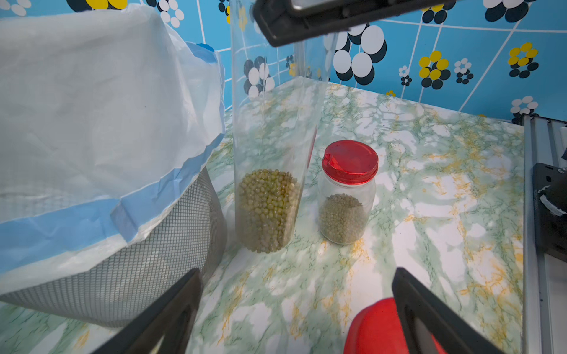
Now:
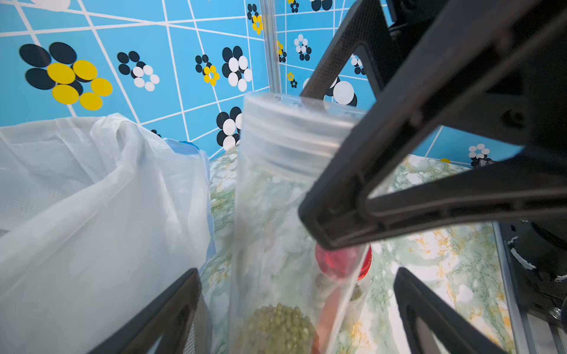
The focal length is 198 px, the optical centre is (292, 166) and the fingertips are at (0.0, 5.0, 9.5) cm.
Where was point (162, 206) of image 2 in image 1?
[178, 90]
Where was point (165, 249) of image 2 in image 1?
[181, 123]
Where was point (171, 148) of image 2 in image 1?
[190, 49]
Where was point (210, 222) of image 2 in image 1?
[222, 123]
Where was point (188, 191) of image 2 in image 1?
[204, 94]
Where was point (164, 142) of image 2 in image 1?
[183, 41]
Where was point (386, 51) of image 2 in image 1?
out of view
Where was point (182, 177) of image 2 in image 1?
[199, 82]
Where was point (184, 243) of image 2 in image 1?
[199, 131]
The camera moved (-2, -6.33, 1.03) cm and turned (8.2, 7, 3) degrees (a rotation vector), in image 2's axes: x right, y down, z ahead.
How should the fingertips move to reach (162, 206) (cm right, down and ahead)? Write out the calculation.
Match in image 1: (178, 90)
Lens distortion: small, but non-square pixels can throw off triangulation
Depth: about 15.3 cm
Right of the camera: about -10.1 cm
Down from the camera: about 2.9 cm
Offset = (right, down, depth) - fingertips = (-10.1, 2.9, 15.3) - (0.0, 5.0, 9.5) = (-10.1, -2.1, 5.8) cm
Between the fingers? no
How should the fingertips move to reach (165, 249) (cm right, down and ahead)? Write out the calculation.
Match in image 1: (181, 123)
Lens distortion: small, but non-square pixels can throw off triangulation
Depth: about 14.8 cm
Right of the camera: about -9.6 cm
Down from the camera: about 5.8 cm
Offset = (right, down, depth) - fingertips = (-9.6, 5.8, 14.8) - (0.0, 5.0, 9.5) = (-9.6, 0.8, 5.3) cm
Between the fingers? no
